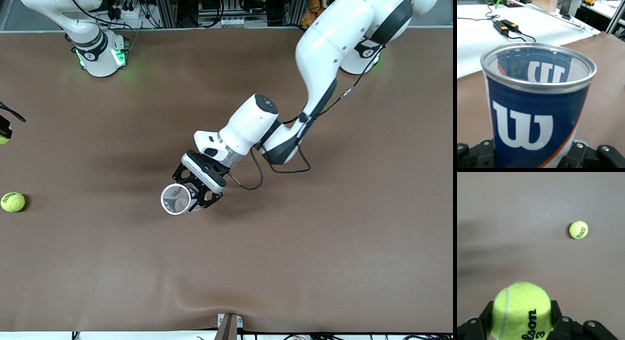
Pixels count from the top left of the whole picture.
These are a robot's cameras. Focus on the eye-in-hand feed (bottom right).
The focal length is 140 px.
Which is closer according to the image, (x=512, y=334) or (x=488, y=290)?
(x=512, y=334)

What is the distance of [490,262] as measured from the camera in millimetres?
552

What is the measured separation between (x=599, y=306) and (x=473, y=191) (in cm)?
73.6

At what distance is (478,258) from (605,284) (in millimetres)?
573

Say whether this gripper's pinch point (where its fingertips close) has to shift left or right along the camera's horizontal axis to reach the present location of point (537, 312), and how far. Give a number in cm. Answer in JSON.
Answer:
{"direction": "right", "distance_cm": 1.9}

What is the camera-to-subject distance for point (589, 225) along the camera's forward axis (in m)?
0.57

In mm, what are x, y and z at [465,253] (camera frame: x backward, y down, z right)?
(-533, -11, -310)

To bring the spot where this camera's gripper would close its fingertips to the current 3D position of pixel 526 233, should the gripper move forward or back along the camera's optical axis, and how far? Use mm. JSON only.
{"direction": "forward", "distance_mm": 382}

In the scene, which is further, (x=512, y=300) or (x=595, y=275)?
(x=595, y=275)

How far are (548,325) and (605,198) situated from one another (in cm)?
57.6

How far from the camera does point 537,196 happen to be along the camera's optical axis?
1.708ft

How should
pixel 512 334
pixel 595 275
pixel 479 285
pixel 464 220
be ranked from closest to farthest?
pixel 512 334 < pixel 464 220 < pixel 479 285 < pixel 595 275

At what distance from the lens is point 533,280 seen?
59.0cm

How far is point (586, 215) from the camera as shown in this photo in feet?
1.83

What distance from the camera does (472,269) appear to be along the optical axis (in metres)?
0.55

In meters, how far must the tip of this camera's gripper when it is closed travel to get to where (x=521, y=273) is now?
0.42

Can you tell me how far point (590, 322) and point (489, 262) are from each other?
0.51m

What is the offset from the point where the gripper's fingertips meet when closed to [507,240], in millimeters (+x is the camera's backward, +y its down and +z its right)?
(-380, -124, -114)

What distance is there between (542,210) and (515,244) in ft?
0.57

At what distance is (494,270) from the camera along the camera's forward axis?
56.1 centimetres

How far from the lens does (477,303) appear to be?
58.3 cm

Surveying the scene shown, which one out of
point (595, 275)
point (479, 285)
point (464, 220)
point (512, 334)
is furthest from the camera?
point (595, 275)

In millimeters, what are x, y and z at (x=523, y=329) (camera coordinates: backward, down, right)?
(-111, 61, -15)

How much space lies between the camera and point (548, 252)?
571 millimetres

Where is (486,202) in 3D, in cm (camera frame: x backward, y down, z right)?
(-50.3, -20.4, -21.0)

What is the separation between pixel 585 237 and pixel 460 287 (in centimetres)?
57.4
